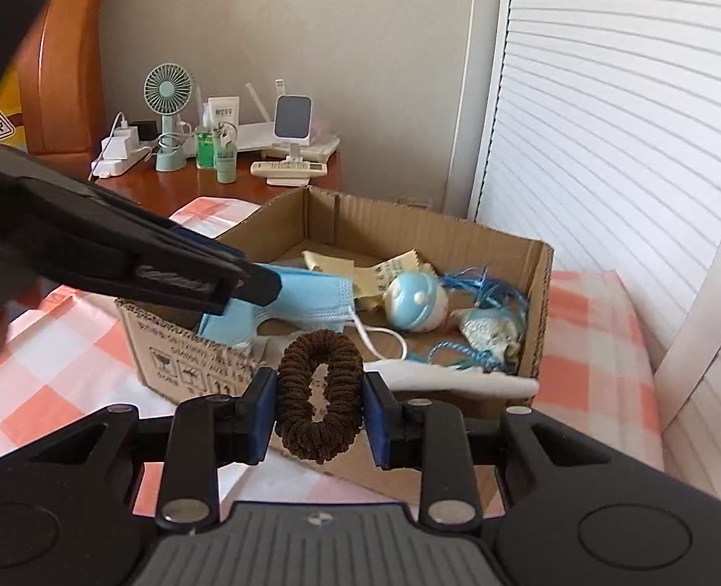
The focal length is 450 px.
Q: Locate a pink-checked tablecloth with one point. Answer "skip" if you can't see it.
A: (596,346)
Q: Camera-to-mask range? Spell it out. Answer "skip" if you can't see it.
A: thirty-three centimetres
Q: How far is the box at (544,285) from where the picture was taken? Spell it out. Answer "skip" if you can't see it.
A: thirty-two centimetres
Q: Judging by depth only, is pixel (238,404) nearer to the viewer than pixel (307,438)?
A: yep
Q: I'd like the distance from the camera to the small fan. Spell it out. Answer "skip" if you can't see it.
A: seventy-five centimetres
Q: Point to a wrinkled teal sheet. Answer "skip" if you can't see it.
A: skip
